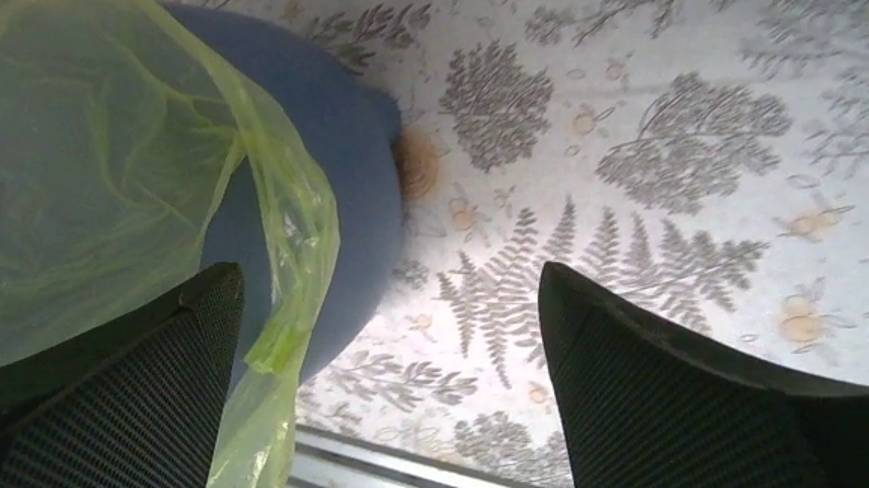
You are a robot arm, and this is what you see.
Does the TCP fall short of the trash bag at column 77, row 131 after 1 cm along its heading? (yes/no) yes
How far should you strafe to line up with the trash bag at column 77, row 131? Best guess: 7.5 cm to the left.
